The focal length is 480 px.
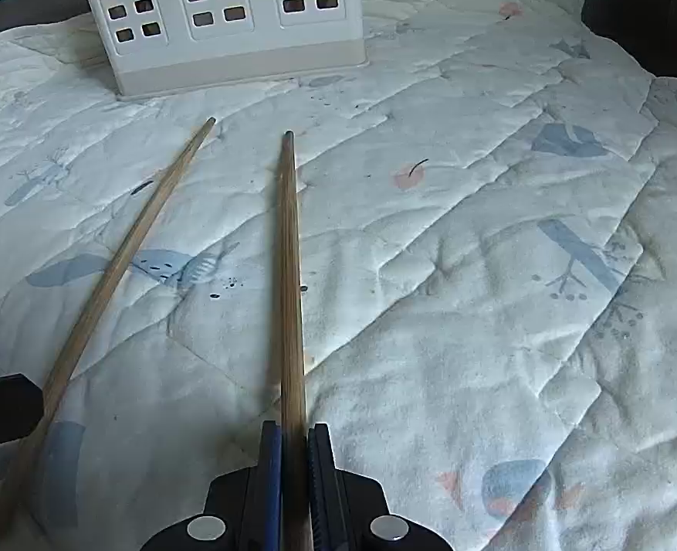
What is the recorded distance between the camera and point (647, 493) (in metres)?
0.105

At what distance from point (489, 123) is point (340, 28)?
0.126 metres

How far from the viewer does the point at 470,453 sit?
0.401ft

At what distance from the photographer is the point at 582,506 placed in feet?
0.350

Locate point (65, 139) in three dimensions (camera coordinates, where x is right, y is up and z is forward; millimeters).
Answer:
(-191, 102, 289)

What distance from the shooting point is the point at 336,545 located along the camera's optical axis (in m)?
0.075

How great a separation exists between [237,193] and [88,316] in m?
0.088

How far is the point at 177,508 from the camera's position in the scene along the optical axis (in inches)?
4.55

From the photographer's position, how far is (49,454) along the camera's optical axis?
0.127 meters

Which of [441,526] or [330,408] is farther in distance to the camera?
[330,408]

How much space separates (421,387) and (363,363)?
0.020m

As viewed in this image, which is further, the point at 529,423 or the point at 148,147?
the point at 148,147

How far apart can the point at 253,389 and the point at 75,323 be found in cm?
8.3

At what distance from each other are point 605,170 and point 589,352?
0.117 metres

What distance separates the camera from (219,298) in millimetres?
170

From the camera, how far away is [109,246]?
0.198 meters

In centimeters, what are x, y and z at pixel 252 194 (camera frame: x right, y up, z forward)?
(-3.9, 3.7, 21.3)

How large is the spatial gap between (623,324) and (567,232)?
48 mm

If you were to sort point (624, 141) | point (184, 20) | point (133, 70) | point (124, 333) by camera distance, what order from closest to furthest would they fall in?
point (124, 333)
point (624, 141)
point (184, 20)
point (133, 70)

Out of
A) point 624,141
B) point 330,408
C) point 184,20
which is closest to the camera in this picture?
point 330,408

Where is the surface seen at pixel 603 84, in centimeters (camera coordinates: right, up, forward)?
(19.5, 14.1, 28.8)

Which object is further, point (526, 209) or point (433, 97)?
point (433, 97)

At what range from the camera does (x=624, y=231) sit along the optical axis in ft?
0.593
